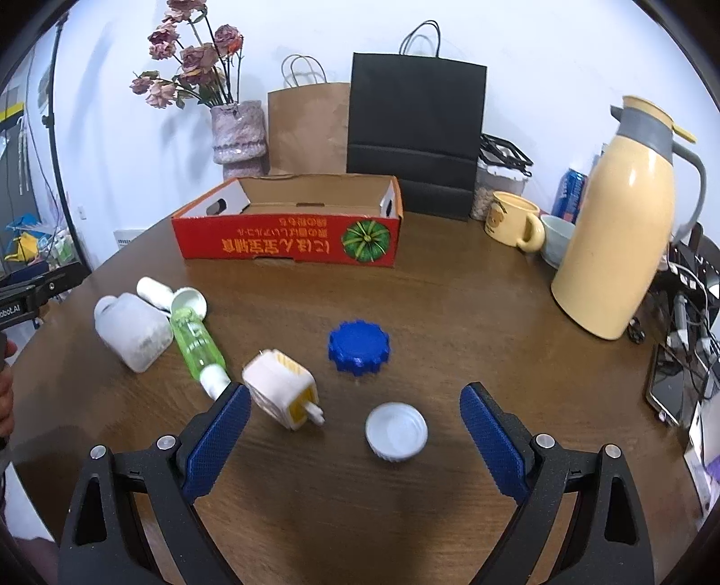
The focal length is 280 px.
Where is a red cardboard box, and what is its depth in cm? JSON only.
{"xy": [308, 218], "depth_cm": 30.9}
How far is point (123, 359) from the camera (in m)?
0.183
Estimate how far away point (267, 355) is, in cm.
18.3
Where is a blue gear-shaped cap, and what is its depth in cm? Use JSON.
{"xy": [358, 346], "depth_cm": 22.3}
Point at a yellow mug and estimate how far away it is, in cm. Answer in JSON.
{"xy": [513, 222], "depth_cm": 39.9}
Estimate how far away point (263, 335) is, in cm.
25.1
